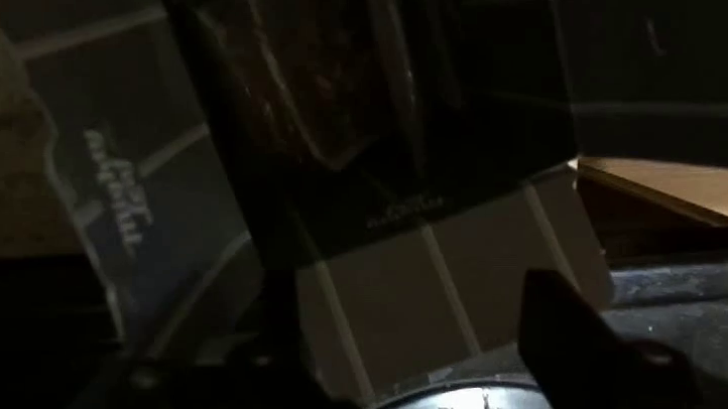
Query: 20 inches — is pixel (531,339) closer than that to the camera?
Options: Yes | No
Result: Yes
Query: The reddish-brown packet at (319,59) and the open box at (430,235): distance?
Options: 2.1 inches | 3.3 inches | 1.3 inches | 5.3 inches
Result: 3.3 inches
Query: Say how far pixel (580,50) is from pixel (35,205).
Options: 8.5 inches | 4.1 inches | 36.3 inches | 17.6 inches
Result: 8.5 inches
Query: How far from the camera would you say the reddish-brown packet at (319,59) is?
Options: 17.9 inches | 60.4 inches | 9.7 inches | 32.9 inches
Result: 9.7 inches
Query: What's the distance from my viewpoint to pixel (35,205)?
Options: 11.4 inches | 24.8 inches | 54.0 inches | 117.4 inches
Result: 11.4 inches
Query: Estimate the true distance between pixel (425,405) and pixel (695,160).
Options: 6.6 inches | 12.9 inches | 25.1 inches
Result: 6.6 inches
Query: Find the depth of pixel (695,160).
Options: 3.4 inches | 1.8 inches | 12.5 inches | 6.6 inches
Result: 6.6 inches
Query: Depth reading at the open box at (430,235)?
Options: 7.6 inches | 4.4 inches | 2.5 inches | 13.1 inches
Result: 7.6 inches
